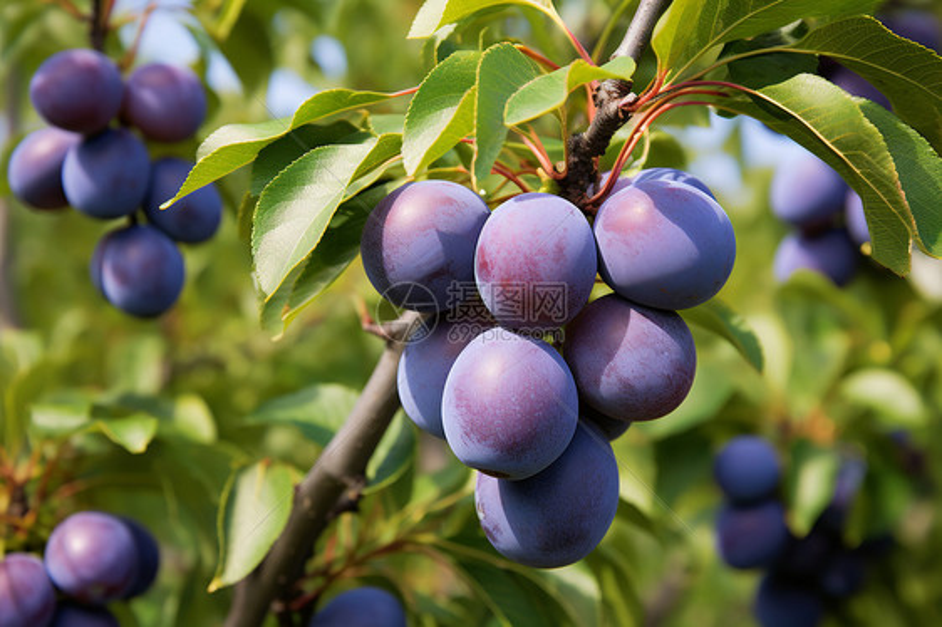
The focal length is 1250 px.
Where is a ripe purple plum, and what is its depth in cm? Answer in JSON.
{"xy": [553, 505], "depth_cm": 41.0}
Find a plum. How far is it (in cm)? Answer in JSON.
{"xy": [508, 404], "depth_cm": 39.3}
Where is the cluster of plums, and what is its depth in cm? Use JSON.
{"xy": [532, 304], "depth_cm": 40.0}
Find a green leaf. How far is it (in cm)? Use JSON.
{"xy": [263, 134], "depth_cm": 42.0}
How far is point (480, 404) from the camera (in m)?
0.395
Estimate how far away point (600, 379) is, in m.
0.408
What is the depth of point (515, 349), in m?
0.401
